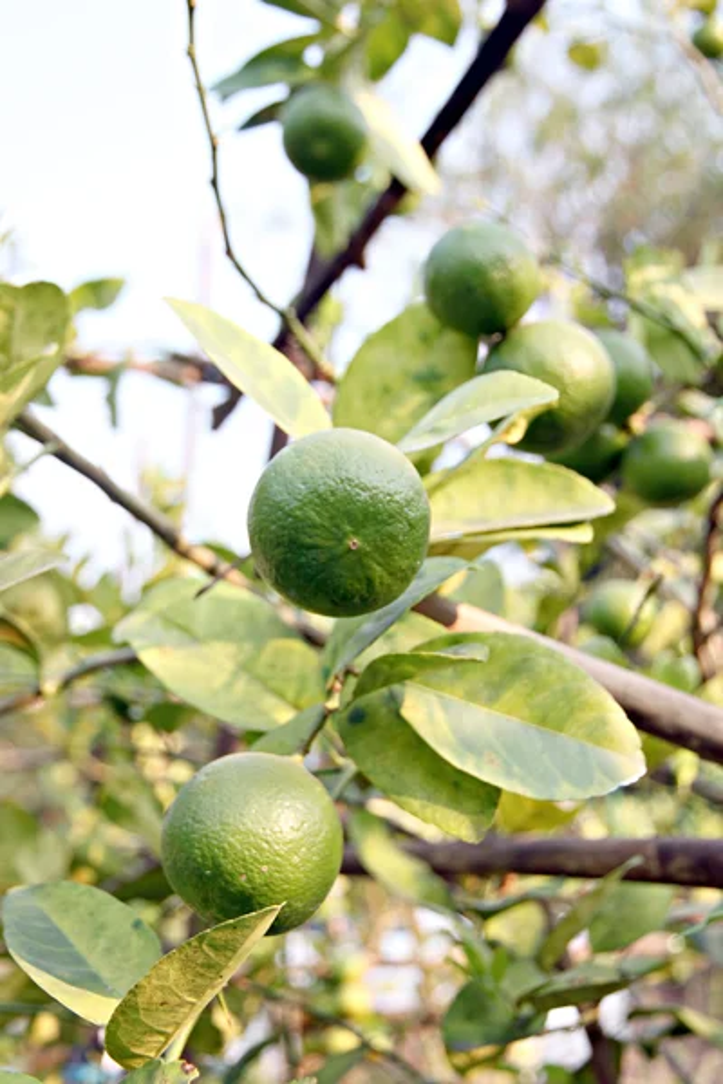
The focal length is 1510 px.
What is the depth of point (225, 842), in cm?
36.7
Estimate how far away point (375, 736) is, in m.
0.406
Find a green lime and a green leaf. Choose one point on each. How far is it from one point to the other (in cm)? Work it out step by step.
Green lime: at (338, 523), depth ≈ 37.9 cm
Green leaf: at (514, 716), depth ≈ 39.6 cm
Gap across the image ≈ 6.8 cm
Depth gap = 39.6 − 37.9 = 1.7 cm
Total distance = √(gap across the image² + depth gap²) = √(6.8² + 1.7²) = 7.0 cm
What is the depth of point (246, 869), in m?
0.367
